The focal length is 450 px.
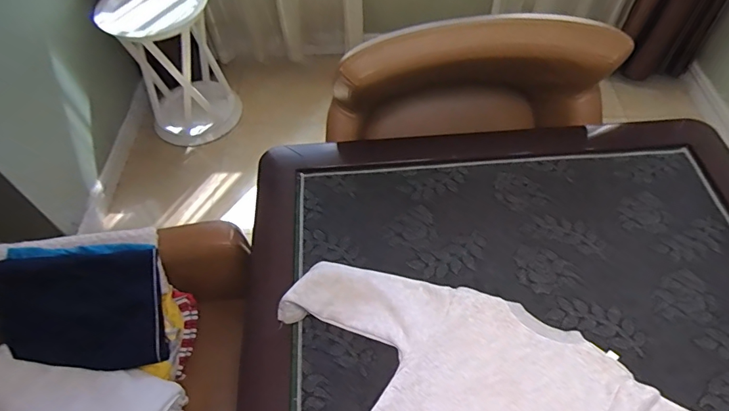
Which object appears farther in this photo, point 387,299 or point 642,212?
point 642,212

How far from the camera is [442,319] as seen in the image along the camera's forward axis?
2.345ft

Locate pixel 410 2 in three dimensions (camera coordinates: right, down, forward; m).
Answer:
(0.205, -0.918, 2.094)

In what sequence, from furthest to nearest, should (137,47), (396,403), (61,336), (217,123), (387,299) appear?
(217,123)
(137,47)
(61,336)
(387,299)
(396,403)

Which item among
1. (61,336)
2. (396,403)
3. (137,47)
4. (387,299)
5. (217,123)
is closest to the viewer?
(396,403)

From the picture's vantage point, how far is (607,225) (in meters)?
0.842

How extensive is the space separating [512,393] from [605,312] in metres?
0.215

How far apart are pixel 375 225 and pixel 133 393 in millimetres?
551

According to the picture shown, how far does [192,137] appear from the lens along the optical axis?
1947 millimetres

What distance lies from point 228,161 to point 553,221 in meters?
1.486

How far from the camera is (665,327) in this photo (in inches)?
28.60

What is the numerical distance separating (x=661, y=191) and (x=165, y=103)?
1.887 m

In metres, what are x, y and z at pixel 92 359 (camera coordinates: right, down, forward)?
(-0.532, 0.301, 0.872)

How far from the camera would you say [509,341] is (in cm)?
69.8

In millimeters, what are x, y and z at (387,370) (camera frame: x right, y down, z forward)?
(33, 246, 674)

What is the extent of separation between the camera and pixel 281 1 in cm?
219.9

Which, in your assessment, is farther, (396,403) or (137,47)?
(137,47)

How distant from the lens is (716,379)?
2.227 feet

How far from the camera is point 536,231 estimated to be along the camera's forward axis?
0.832m

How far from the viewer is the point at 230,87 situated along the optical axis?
86.54 inches

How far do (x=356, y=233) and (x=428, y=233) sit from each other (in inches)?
5.18

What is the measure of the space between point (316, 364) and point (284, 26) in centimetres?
194.2

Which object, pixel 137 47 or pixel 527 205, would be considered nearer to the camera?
pixel 527 205
